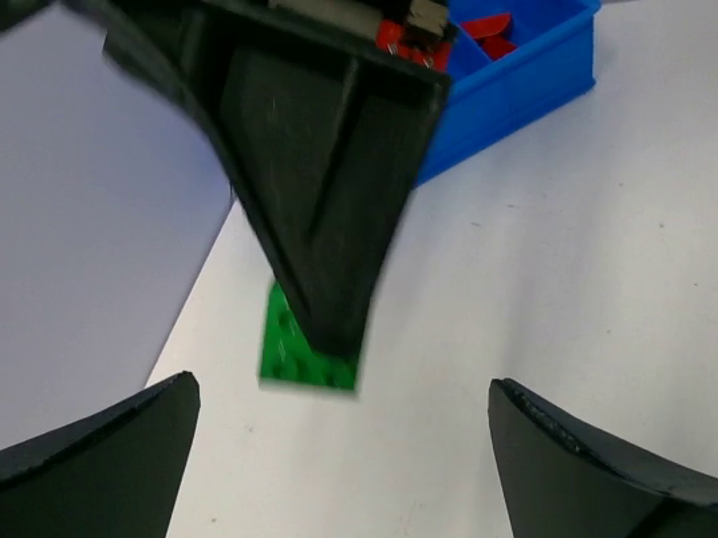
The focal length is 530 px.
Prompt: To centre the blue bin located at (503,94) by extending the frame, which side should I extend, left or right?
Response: right

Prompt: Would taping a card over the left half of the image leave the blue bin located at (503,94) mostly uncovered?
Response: yes

